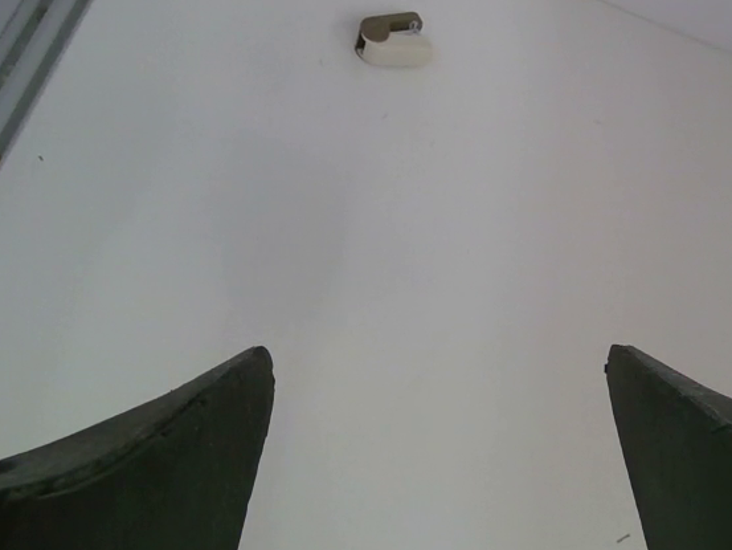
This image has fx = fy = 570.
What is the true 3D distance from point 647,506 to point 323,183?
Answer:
approx 37.3cm
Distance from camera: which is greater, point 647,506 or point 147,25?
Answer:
Point 147,25 lies farther out.
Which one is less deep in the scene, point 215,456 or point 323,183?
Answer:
Point 215,456 sits closer.
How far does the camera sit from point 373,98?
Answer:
Its depth is about 49.4cm.
